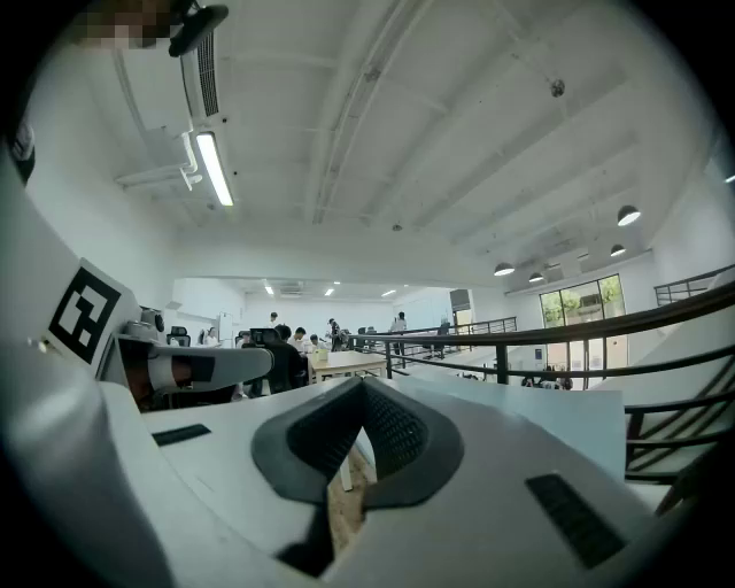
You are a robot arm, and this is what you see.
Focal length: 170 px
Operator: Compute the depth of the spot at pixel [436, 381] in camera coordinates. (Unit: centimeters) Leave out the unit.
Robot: 99.4
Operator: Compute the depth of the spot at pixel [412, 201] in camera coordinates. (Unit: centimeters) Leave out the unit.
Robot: 357.6
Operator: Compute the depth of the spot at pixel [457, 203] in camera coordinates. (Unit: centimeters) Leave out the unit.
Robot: 349.2
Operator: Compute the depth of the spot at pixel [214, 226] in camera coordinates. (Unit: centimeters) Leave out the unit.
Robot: 297.5
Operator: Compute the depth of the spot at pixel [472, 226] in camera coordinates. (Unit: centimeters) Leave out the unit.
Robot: 425.9
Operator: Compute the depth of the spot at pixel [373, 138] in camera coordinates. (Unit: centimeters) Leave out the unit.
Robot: 207.7
